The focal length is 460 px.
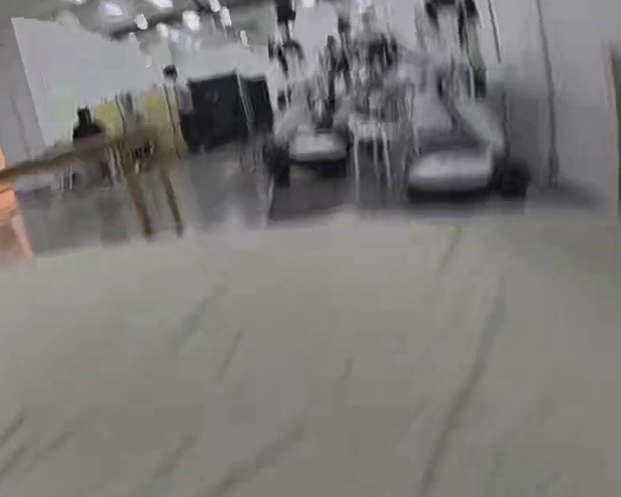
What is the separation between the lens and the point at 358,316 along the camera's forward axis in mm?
627

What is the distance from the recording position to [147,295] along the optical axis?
768mm

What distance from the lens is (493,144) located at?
247.7 centimetres

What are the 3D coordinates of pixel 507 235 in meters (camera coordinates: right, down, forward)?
(0.410, -0.039, 0.912)

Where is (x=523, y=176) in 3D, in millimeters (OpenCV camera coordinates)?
(1190, -418, 2415)

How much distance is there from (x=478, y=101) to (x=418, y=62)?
43.1cm

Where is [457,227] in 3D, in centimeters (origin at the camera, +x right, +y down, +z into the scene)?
(32.3, -5.3, 99.4)

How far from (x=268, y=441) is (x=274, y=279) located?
410mm

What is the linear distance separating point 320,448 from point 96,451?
0.219 metres

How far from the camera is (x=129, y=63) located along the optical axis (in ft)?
24.369

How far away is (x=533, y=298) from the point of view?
0.642 metres

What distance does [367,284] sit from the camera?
73.0 centimetres

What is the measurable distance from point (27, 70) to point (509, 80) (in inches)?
254.24

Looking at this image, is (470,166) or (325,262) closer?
(325,262)

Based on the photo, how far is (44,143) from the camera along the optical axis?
20.221ft

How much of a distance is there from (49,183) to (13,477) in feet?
23.768

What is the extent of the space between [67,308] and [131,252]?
325 millimetres

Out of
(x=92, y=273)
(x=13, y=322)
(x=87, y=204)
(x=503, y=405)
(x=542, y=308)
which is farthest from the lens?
(x=87, y=204)

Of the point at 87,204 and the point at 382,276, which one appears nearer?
the point at 382,276

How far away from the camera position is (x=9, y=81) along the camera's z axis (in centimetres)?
580.4

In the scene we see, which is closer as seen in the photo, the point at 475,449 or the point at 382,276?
the point at 475,449

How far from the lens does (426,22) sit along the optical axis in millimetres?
2324

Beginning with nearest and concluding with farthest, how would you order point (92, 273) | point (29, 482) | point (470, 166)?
point (29, 482) < point (92, 273) < point (470, 166)
